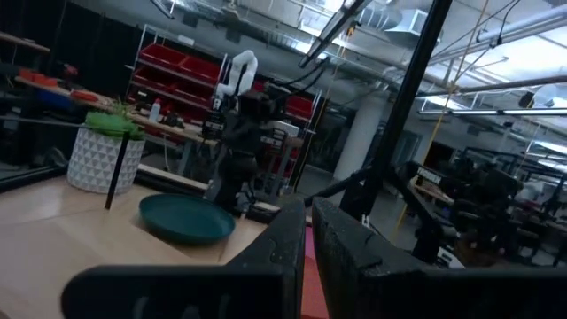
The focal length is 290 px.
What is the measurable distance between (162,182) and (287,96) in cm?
40.1

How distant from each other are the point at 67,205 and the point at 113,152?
5.24 inches

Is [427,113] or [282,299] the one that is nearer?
[282,299]

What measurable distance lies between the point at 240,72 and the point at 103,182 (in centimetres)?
219.9

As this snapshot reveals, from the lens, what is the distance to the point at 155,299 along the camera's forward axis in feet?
0.11

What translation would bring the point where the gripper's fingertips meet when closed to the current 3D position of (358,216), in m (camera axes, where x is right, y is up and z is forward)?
(0.196, -0.135, 0.701)

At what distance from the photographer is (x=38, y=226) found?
36.2 centimetres

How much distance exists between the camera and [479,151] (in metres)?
4.89

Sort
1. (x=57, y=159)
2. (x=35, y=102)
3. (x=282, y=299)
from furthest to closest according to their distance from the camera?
(x=35, y=102) → (x=57, y=159) → (x=282, y=299)

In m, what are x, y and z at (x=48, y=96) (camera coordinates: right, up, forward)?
(-2.133, 0.592, 2.548)

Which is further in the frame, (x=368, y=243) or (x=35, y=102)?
(x=35, y=102)

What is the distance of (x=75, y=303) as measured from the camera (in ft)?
0.11

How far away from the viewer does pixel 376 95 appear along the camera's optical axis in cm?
484.4

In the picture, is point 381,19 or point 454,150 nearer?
point 381,19

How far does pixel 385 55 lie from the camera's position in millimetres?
4304

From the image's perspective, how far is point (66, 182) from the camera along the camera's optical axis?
1.981 feet

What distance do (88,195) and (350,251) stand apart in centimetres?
66.7

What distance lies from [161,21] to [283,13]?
1.94 metres

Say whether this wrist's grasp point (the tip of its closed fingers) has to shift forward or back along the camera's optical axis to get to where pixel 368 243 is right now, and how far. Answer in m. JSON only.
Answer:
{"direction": "back", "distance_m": 0.042}

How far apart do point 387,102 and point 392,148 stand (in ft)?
14.64

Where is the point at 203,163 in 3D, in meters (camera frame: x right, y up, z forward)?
(-0.861, -0.015, 3.001)

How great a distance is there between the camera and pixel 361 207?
80.2 cm

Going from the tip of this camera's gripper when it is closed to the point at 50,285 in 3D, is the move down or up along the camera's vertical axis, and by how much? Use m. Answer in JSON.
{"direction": "down", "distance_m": 0.103}

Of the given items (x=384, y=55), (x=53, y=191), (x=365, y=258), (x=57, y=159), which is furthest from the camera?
(x=384, y=55)

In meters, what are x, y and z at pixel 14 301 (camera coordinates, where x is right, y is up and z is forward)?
(-0.242, -0.125, 0.254)

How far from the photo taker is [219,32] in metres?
4.62

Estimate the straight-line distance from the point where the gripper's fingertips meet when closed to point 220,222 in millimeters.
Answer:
567
